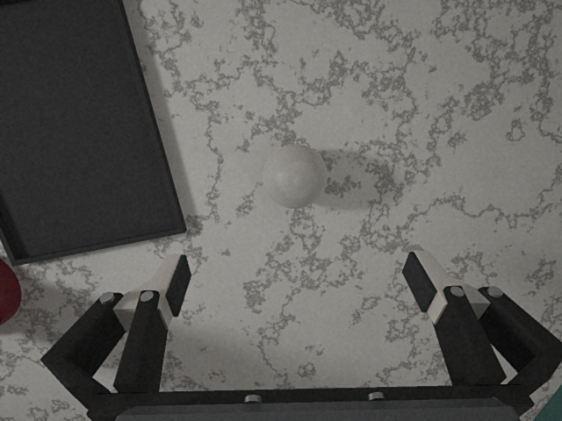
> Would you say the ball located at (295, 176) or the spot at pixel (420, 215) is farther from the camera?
Looks like the spot at pixel (420, 215).
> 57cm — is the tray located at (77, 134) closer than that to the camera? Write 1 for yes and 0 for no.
1
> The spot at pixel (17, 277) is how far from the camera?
That's 27.1cm.
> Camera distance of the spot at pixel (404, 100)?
It's about 25.3cm away.
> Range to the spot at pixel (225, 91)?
About 24.3cm from the camera.
